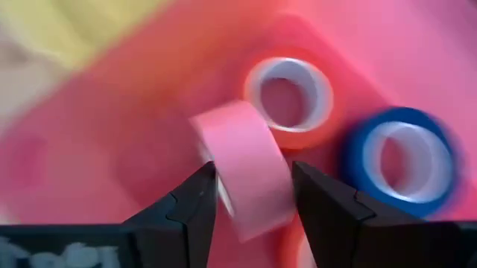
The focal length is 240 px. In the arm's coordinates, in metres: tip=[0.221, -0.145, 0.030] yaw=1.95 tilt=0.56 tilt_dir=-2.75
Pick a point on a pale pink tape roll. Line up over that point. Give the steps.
Pale pink tape roll: at (246, 175)
Going straight down, the gripper lands at: (260, 175)
Error right in the picture ≈ -0.007 m
Error up in the picture ≈ -0.001 m
Picture right, in the arm's axes = (cos(yaw), sin(yaw)) = (cos(1.95), sin(1.95)) = (-0.370, 0.929)
Picture up, in the arm's axes = (-sin(yaw), cos(yaw)) = (-0.929, -0.370)
Move = error right * picture right + error up * picture up = -0.007 * (-0.370, 0.929) + (-0.001) * (-0.929, -0.370) = (0.004, -0.006) m
New position = tip + move = (0.221, -0.145) + (0.004, -0.006) = (0.225, -0.151) m
Length of the move = sqrt(0.004^2 + (-0.006)^2) = 0.007 m
Already lined up (within 0.02 m)? 0.007 < 0.02, so yes
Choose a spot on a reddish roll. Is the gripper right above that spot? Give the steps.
Reddish roll: at (290, 92)
Going straight down, the gripper lands at: (260, 175)
Error right in the picture ≈ 0.024 m
Error up in the picture ≈ 0.055 m
Picture right, in the arm's axes = (cos(yaw), sin(yaw)) = (cos(1.95), sin(1.95)) = (-0.370, 0.929)
Picture up, in the arm's axes = (-sin(yaw), cos(yaw)) = (-0.929, -0.370)
Move = error right * picture right + error up * picture up = 0.024 * (-0.370, 0.929) + 0.055 * (-0.929, -0.370) = (-0.060, 0.002) m
New position = tip + move = (0.221, -0.145) + (-0.060, 0.002) = (0.161, -0.143) m
Length of the move = sqrt((-0.060)^2 + 0.002^2) = 0.060 m
Lined up (within 0.02 m)? 0.060 >= 0.02, so no
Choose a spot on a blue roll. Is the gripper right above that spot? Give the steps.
Blue roll: at (402, 159)
Going straight down, the gripper lands at: (260, 175)
Error right in the picture ≈ 0.100 m
Error up in the picture ≈ 0.012 m
Picture right, in the arm's axes = (cos(yaw), sin(yaw)) = (cos(1.95), sin(1.95)) = (-0.370, 0.929)
Picture up, in the arm's axes = (-sin(yaw), cos(yaw)) = (-0.929, -0.370)
Move = error right * picture right + error up * picture up = 0.100 * (-0.370, 0.929) + 0.012 * (-0.929, -0.370) = (-0.048, 0.088) m
New position = tip + move = (0.221, -0.145) + (-0.048, 0.088) = (0.173, -0.057) m
Length of the move = sqrt((-0.048)^2 + 0.088^2) = 0.100 m
Lined up (within 0.02 m)? 0.100 >= 0.02, so no
